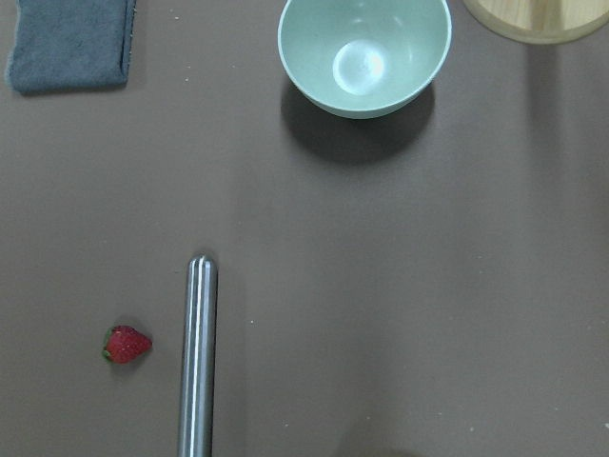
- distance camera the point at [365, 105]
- 37.9 centimeters
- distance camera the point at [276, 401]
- 35.4 centimeters
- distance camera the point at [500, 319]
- 34.3 centimeters
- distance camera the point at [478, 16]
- 38.7 centimeters
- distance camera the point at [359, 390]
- 34.7 centimeters
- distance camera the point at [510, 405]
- 33.1 centimeters
